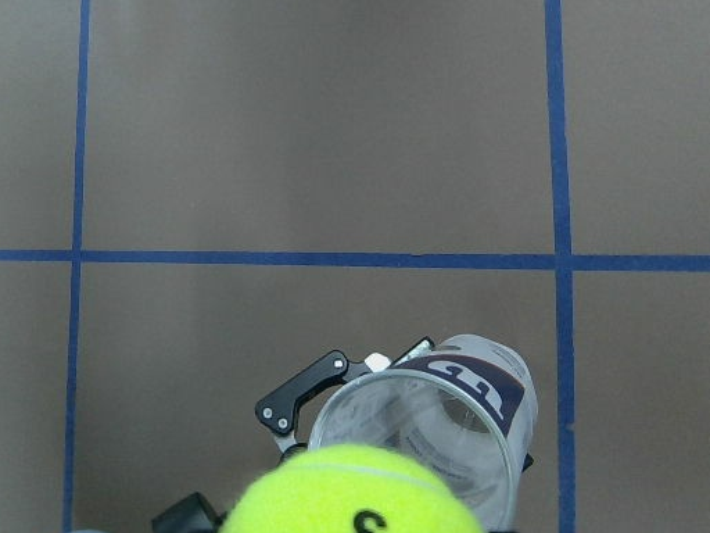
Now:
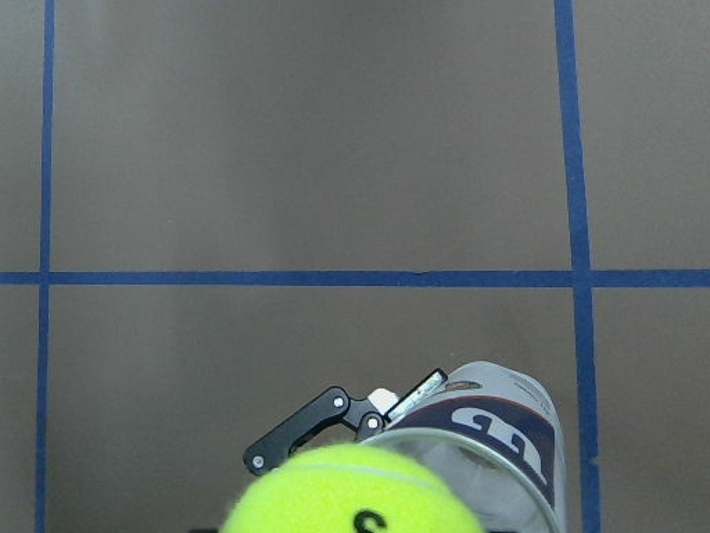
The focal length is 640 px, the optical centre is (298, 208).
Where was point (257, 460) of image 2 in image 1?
[266, 411]
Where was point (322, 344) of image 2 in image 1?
[327, 319]
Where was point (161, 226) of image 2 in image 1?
[183, 210]
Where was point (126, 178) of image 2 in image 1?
[153, 165]
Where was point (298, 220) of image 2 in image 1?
[308, 205]
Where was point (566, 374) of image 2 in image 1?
[547, 348]
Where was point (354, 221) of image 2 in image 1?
[359, 207]
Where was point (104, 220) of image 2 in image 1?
[132, 203]
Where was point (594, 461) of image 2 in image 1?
[570, 427]
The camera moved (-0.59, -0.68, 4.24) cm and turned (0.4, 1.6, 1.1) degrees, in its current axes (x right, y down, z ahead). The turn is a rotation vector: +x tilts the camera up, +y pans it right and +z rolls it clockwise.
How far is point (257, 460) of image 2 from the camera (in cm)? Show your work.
In image 1: (266, 411)
Lens distortion: small
Corrected for the turn = (266, 411) rotated by (-0.4, -1.6, -1.1) degrees = (252, 417)
Disparity in y = 417 - 460 = -43 px
Pixels from centre = 417 - 208 = 209 px
Depth = (focal length * move down - pixels from centre * move ahead) / disparity = (640 * (-0.68) - 209 * 4.24) / (-43) = (-435.2 - 886.16) / (-43) = -1321.36 / (-43) = 30.7 cm
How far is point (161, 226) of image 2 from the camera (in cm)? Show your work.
In image 1: (183, 210)
Lens distortion: small
Corrected for the turn = (183, 210) rotated by (-0.4, -1.6, -1.1) degrees = (165, 217)
Disparity in y = 217 - 226 = -9 px, too small to triangulate
Depth ~ 48.3 cm
